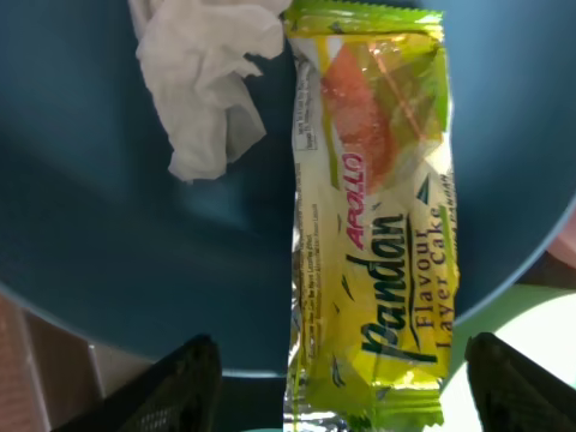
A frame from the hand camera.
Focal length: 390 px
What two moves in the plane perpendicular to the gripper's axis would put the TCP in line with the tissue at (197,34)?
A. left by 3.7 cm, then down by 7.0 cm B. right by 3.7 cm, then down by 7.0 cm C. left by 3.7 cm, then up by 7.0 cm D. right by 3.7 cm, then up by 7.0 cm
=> C
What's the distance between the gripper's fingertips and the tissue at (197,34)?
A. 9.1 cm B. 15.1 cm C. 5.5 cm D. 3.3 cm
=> A
